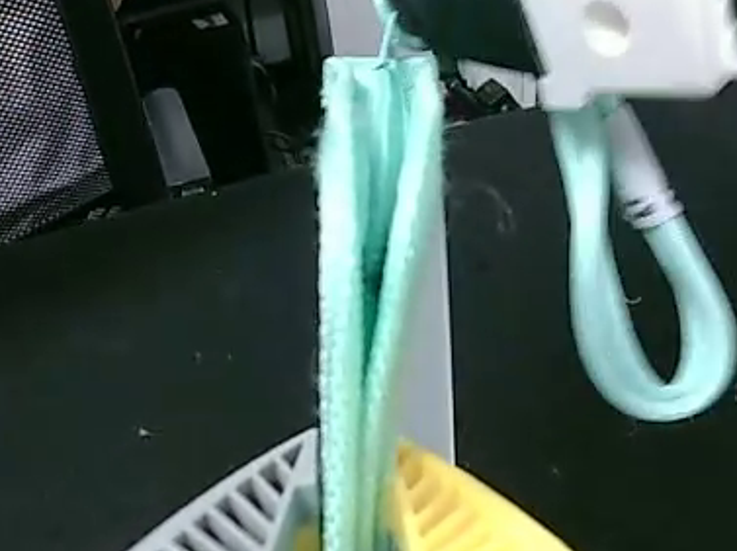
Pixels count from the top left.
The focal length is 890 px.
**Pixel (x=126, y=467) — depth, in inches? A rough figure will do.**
Maybe 15 inches.

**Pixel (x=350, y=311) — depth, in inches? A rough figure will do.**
Maybe 5 inches.

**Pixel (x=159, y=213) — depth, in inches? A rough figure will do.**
Maybe 21 inches.

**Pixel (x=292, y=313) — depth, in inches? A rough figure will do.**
Maybe 18 inches.

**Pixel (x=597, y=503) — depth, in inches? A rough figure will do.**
Maybe 13 inches.

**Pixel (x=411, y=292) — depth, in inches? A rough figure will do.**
Maybe 5 inches.

